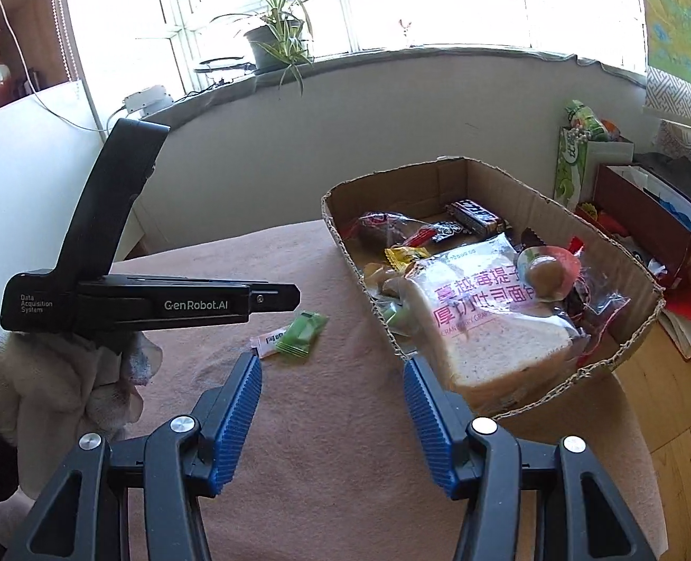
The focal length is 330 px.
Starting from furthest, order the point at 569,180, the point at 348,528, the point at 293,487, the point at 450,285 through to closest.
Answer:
1. the point at 569,180
2. the point at 450,285
3. the point at 293,487
4. the point at 348,528

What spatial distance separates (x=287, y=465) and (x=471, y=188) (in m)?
0.316

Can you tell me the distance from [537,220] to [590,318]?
113mm

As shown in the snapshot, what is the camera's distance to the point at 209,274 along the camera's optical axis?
34.7 centimetres

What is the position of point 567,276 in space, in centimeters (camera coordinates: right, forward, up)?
(14.0, 17.1, 0.2)

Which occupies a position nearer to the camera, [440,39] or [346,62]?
[346,62]

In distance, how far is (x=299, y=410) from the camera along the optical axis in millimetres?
198

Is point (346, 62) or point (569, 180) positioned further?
point (569, 180)

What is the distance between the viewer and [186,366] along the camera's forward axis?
244mm

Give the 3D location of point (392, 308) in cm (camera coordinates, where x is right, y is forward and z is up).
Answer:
(3.3, 23.0, -2.0)

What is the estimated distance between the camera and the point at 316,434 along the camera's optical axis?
0.599 ft

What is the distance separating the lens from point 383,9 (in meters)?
1.009

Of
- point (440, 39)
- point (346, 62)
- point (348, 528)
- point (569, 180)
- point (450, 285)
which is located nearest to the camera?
point (348, 528)

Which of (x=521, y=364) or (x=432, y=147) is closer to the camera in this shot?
(x=521, y=364)

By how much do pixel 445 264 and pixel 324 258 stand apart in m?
0.144

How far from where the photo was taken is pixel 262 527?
13.7 centimetres

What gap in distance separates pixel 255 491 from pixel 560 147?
91.8 centimetres

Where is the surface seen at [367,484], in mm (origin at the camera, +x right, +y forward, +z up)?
(13, 153, -111)

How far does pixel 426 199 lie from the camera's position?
340 mm

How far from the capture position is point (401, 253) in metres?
0.262

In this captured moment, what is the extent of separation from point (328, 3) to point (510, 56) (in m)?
0.914

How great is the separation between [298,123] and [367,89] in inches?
6.76

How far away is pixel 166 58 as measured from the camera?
3.341ft
